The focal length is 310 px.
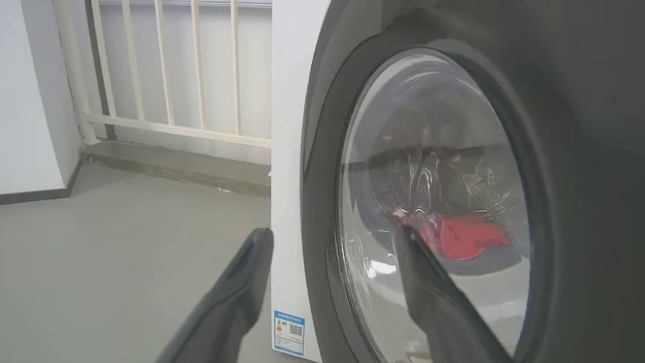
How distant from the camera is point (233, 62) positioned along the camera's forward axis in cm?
143.5

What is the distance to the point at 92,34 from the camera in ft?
5.148

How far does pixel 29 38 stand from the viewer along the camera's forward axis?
3.857 ft

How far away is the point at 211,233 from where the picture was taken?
123.0cm

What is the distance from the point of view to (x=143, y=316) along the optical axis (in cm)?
79.4

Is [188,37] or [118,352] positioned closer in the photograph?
[118,352]

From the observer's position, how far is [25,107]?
123.0cm

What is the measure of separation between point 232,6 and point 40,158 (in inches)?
40.07

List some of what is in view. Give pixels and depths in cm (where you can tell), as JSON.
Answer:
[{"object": "white railing", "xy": [166, 58], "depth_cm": 150.5}, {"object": "clothes", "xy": [461, 233]}]

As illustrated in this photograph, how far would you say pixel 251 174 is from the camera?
5.444 ft

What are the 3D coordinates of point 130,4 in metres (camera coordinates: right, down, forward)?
(-0.869, -0.801, 1.478)

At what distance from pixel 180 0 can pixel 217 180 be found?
2.684ft

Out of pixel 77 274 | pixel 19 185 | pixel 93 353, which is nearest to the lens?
pixel 93 353

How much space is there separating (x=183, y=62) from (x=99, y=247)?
89.9 cm

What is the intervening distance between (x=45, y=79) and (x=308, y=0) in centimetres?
141.2

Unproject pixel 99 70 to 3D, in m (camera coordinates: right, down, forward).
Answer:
(-1.123, -0.561, 1.631)

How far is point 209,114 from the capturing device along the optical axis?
157.6 cm

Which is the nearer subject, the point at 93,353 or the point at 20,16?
the point at 93,353
